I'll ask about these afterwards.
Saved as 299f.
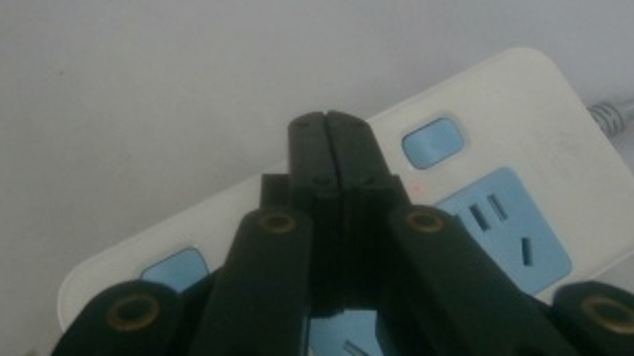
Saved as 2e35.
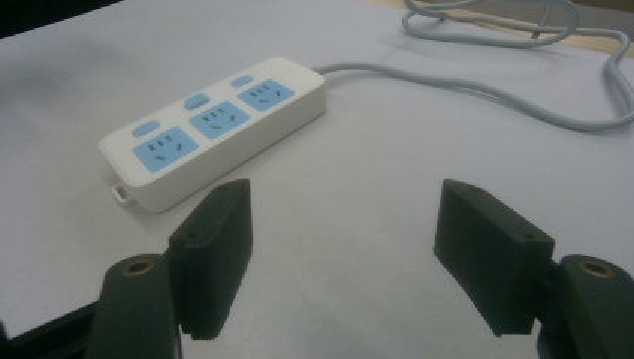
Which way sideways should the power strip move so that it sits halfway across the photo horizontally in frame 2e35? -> right
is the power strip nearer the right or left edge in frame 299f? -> right
